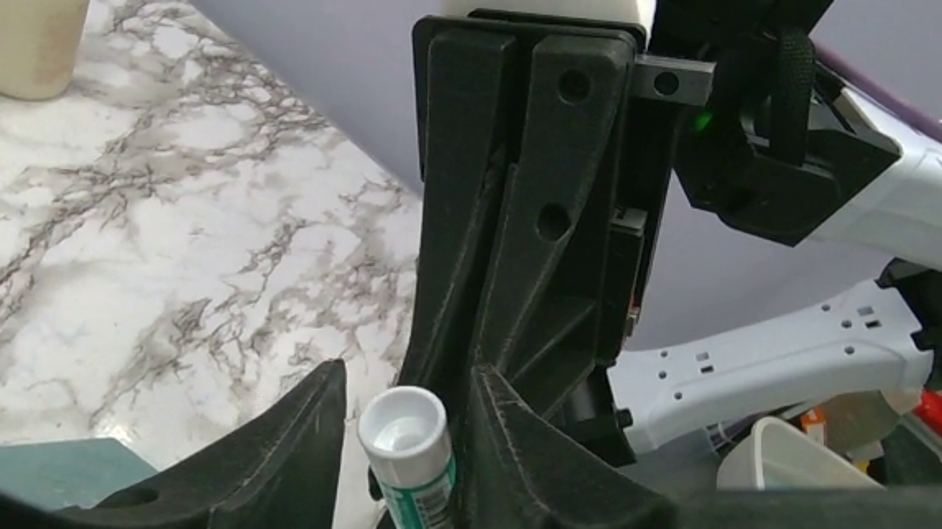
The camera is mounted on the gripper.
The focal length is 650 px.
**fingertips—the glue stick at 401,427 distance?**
Looks like 13 millimeters.

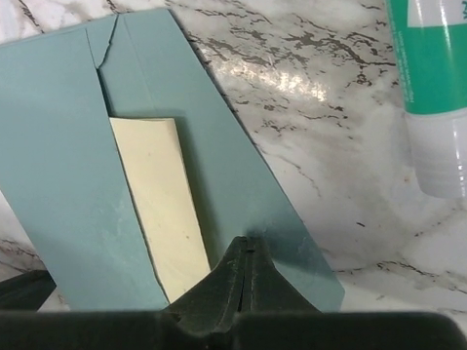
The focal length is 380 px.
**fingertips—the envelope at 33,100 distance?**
Looks like 106 millimeters.

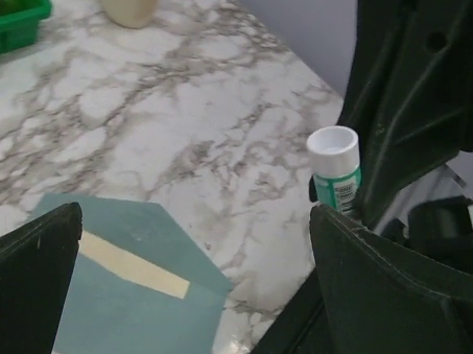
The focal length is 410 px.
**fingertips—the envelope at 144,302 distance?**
Looks like 287 millimeters.

